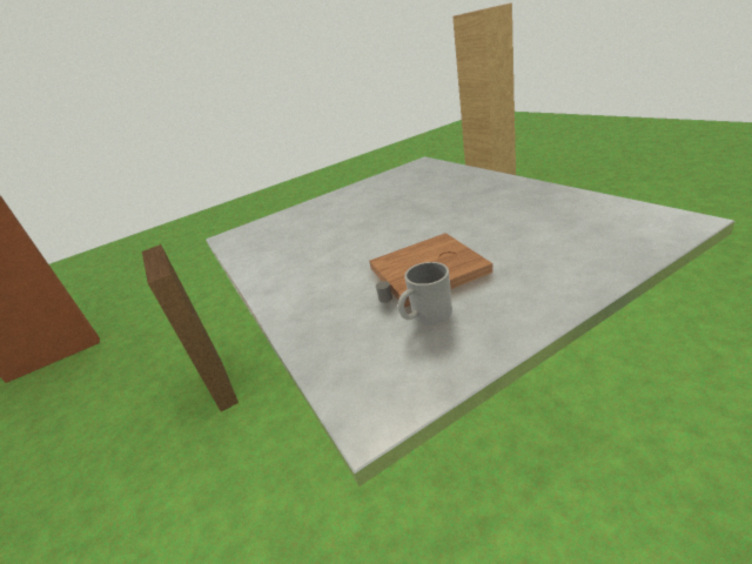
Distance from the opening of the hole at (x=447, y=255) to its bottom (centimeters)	0.3
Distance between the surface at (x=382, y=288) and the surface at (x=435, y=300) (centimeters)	12.3
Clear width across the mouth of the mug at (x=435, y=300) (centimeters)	6.4
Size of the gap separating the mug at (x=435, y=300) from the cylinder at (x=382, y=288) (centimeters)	5.4
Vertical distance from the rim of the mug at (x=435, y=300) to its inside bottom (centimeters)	7.5
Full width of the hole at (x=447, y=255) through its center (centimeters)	3.5
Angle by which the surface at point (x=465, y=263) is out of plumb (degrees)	90
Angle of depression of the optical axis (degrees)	31
